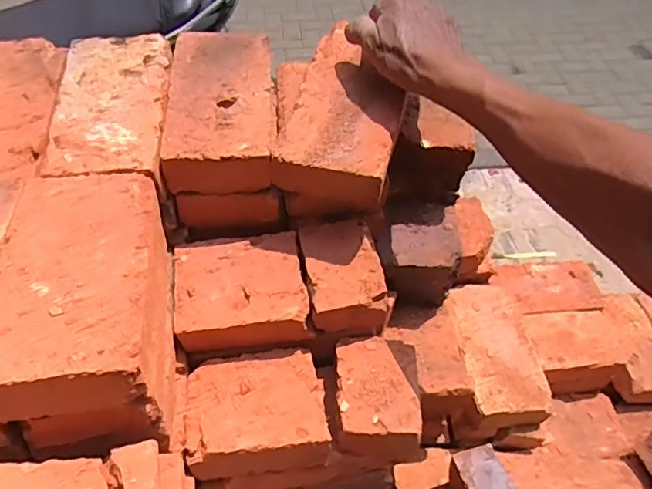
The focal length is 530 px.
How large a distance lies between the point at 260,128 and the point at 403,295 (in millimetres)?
263

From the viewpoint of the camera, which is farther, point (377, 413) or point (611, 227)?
point (377, 413)

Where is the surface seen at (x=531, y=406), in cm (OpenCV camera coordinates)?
(24.7, 19.4, 64.0)

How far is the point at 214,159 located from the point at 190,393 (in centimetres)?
21.3

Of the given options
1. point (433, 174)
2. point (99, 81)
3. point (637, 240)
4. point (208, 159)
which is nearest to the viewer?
point (637, 240)

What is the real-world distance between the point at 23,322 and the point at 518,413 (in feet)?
1.75

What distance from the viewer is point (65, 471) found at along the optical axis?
1.174ft

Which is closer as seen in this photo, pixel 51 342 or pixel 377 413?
pixel 51 342

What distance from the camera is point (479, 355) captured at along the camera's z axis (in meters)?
0.67

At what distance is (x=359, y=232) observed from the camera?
1.743 ft

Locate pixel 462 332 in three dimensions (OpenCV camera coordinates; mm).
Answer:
(179, 115, 697)

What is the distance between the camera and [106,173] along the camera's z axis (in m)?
0.45

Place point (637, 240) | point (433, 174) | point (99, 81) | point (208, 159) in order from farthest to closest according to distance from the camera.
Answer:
point (433, 174)
point (99, 81)
point (208, 159)
point (637, 240)

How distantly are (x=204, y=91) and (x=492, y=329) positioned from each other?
1.537 feet

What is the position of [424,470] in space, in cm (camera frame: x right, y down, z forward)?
(12.3, 28.3, 66.6)

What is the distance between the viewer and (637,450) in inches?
30.26

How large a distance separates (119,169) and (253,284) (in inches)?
6.10

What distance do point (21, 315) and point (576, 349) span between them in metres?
0.73

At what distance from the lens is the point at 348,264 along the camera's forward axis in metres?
0.51

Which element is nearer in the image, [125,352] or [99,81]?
[125,352]

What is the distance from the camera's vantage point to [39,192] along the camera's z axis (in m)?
0.43

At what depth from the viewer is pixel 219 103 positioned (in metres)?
0.51

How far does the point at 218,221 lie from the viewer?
0.53 metres
